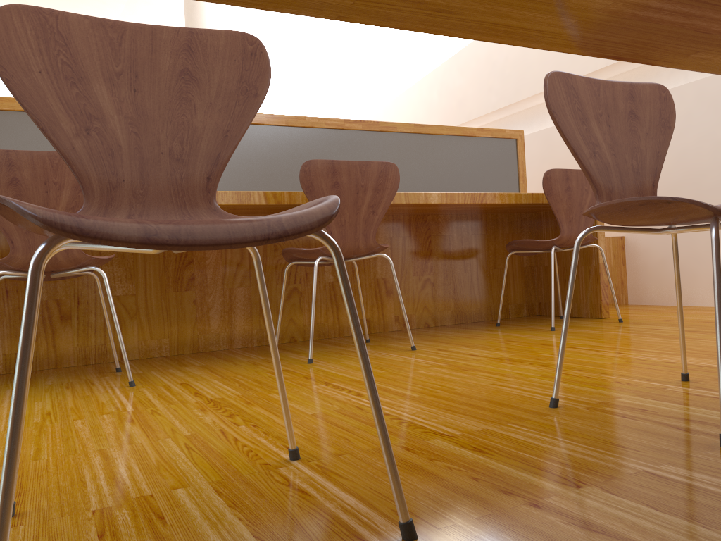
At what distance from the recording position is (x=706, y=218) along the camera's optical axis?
1110mm

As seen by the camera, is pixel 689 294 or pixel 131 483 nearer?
pixel 131 483

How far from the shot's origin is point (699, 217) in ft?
3.61

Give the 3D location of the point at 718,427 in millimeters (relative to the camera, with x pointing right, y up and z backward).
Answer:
(608, -266, -1060)

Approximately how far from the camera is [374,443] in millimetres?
1082

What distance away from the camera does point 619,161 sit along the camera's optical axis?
4.39 ft

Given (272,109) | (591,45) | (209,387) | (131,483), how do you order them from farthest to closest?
(272,109), (209,387), (131,483), (591,45)

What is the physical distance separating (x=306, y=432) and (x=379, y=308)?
1804 millimetres

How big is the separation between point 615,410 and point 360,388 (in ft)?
2.04

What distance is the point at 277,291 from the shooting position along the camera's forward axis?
274cm

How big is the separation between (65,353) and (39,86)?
5.75 feet

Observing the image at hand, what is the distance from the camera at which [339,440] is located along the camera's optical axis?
111cm

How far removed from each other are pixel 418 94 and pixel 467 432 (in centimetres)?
501

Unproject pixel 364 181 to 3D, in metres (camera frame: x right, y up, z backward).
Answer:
(0.01, 0.31, -2.19)

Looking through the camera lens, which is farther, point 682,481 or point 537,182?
point 537,182

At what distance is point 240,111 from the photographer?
96 cm

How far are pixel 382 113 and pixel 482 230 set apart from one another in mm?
3410

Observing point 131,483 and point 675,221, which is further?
point 675,221

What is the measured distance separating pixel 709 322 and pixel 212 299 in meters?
2.07

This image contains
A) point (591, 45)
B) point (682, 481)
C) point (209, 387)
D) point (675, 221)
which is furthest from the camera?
point (209, 387)

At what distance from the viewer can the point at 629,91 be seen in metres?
1.39

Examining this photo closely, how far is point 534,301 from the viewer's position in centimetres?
340

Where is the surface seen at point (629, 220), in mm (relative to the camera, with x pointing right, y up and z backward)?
(498, 93, -1154)
